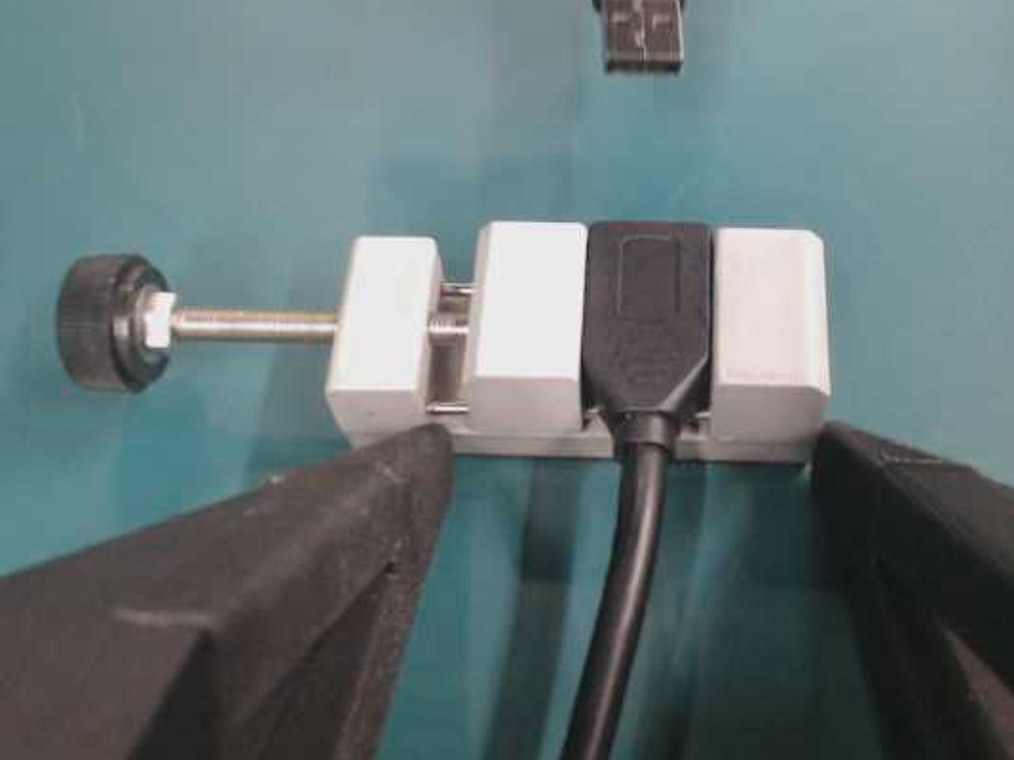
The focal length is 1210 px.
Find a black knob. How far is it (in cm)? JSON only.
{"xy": [103, 354], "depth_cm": 14.0}
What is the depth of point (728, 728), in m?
0.14
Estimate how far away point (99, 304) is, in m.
0.14
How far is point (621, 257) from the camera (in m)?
0.15
